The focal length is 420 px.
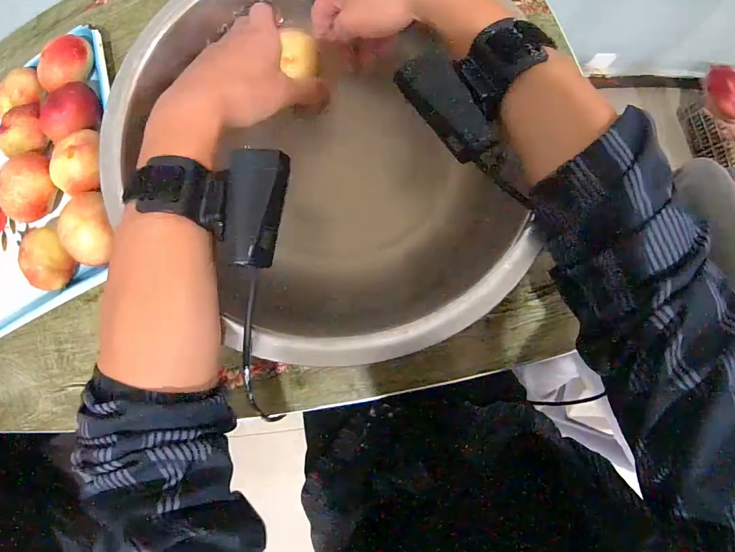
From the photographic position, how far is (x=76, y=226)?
305 millimetres

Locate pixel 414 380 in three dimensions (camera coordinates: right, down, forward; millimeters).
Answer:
(42, 91, 360)

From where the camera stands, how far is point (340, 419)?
0.476 meters

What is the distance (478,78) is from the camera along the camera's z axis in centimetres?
22.8

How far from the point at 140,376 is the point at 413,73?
0.243 m

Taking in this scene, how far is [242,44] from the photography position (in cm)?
27.3

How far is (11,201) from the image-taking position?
30.8cm

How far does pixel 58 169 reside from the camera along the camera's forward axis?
313mm

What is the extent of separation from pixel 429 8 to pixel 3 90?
47.7 cm

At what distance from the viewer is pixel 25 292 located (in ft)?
1.191

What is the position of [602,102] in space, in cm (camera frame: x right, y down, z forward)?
(14.0, -10.0, 20.3)

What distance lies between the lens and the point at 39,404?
1.169 feet

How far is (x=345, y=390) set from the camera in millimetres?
359

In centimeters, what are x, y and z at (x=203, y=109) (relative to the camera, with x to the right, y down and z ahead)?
(-10.2, -10.8, 24.0)
